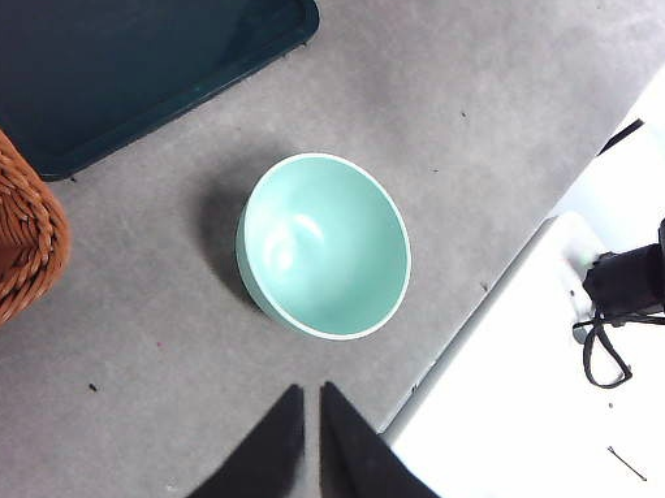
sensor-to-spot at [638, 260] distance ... 520 mm
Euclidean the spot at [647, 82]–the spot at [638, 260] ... 321 mm
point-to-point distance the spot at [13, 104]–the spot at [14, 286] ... 132 mm
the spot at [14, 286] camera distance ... 265 mm
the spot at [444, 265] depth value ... 487 mm
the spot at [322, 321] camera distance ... 392 mm
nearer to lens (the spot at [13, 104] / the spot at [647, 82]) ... the spot at [13, 104]
